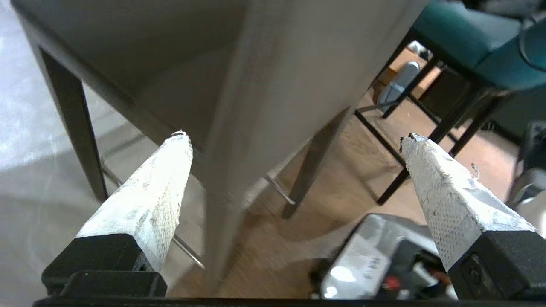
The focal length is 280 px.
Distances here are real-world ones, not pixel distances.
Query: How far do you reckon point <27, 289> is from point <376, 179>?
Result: Around 113.5cm.
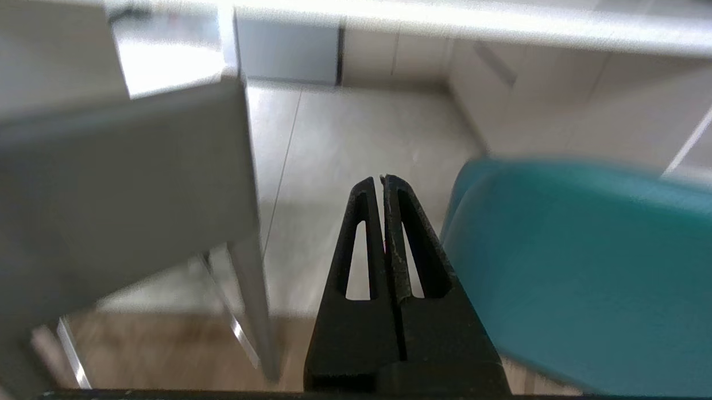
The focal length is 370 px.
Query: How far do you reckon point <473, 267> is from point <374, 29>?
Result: Around 217.8cm.
